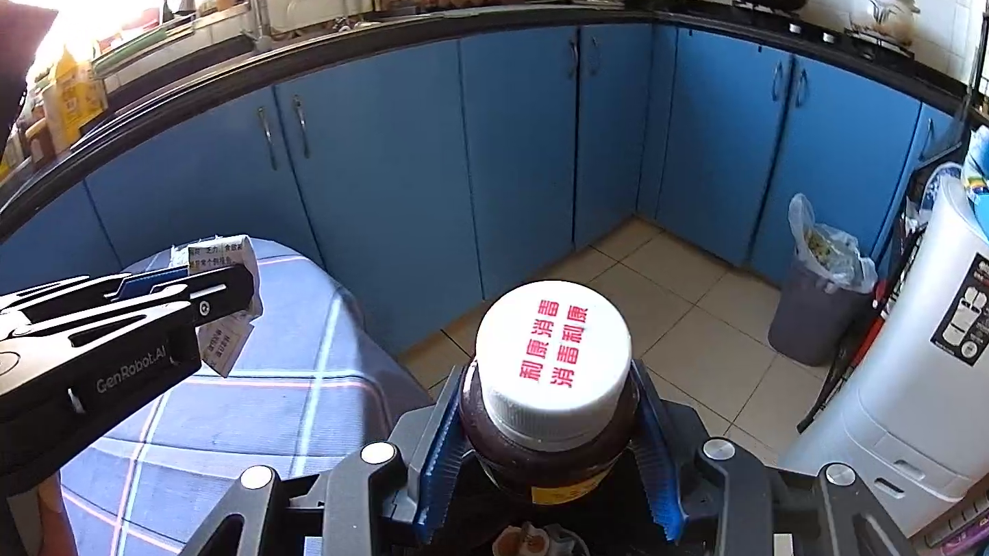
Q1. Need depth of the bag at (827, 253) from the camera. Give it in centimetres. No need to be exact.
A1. 90 centimetres.

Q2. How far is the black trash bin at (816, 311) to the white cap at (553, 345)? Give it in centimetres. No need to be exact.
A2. 108 centimetres.

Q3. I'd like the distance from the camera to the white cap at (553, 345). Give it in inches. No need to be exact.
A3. 3 inches.

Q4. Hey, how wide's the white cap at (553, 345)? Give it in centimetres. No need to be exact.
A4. 3 centimetres.

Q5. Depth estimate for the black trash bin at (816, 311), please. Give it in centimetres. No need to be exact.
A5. 91 centimetres.

